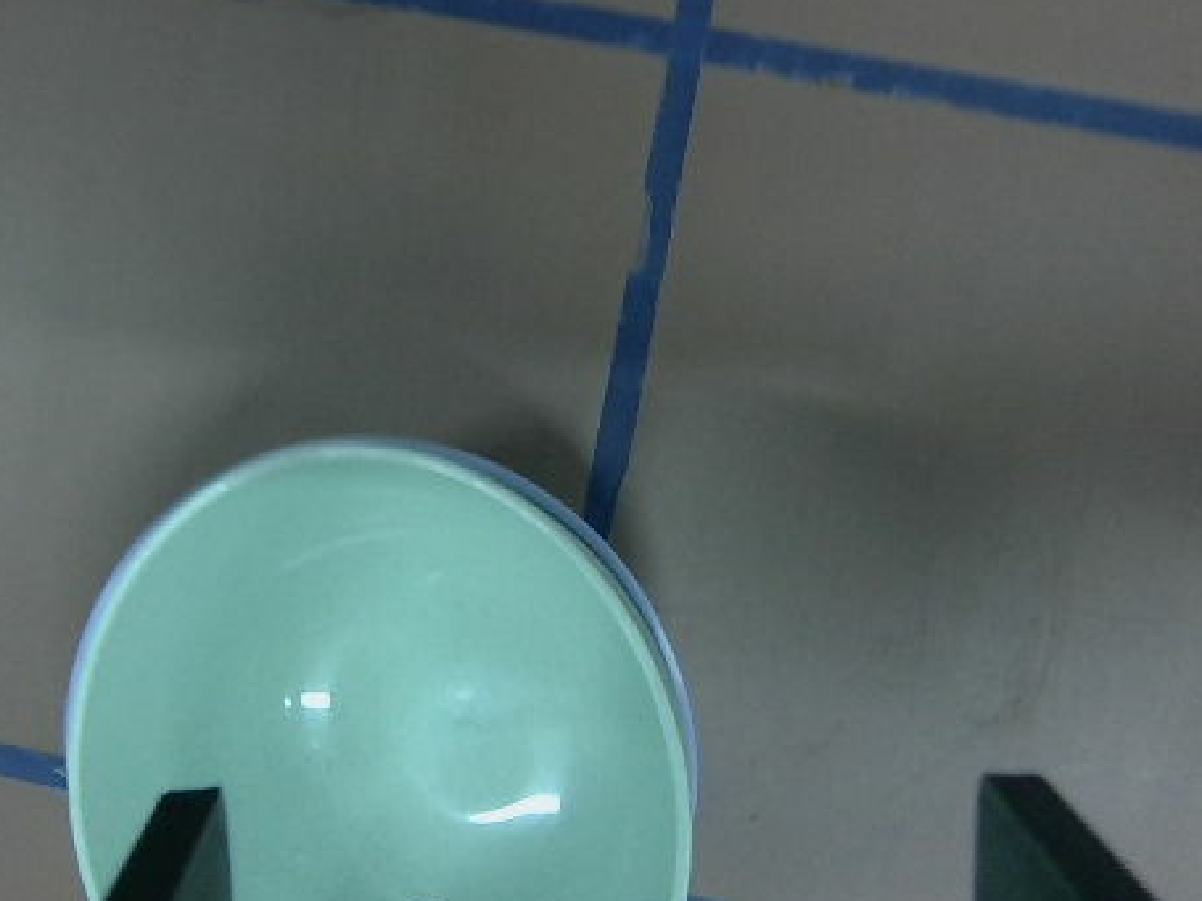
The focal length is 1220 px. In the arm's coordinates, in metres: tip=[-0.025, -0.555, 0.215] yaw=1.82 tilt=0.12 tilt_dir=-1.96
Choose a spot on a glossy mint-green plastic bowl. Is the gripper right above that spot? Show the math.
Glossy mint-green plastic bowl: pixel (360, 640)
Going straight down, the gripper lands at: (608, 558)
Offset right in the picture: about -0.072 m
Offset up in the picture: about -0.026 m
Picture right, in the arm's axes = (cos(yaw), sin(yaw)) = (cos(1.82), sin(1.82)) = (-0.247, 0.969)
Picture up, in the arm's axes = (-sin(yaw), cos(yaw)) = (-0.969, -0.247)
Move = offset right * picture right + offset up * picture up = -0.072 * (-0.247, 0.969) + (-0.026) * (-0.969, -0.247) = (0.043, -0.063) m
New position = tip + move = (-0.025, -0.555) + (0.043, -0.063) = (0.018, -0.618) m
Length of the move = sqrt(0.043^2 + (-0.063)^2) = 0.076 m
Lined up (within 0.02 m)? 0.076 >= 0.02, so no
